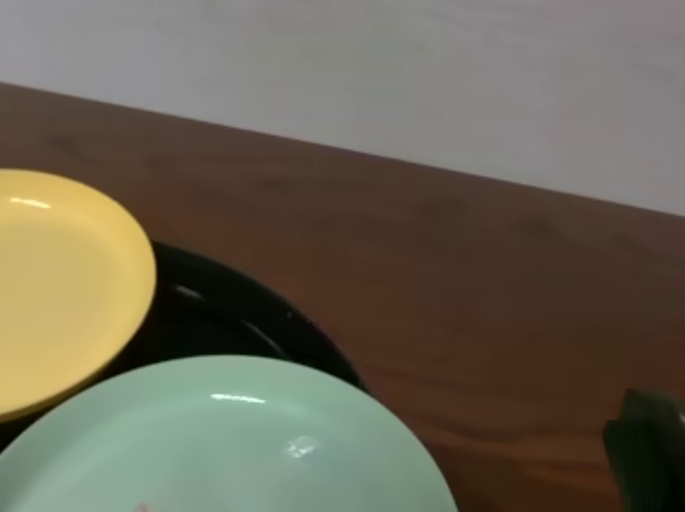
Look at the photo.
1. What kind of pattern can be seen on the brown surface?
It has a wood grain pattern with darker streaks.
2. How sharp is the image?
It is somewhat soft and blurry, with little fine detail.
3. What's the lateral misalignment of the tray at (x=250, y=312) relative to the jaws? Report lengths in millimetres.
left: 20
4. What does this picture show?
A yellow plate and a pale green plate sit over a round black dish or tray on a brown wooden surface, with a plain greyish area behind and a dark object at the lower right edge.
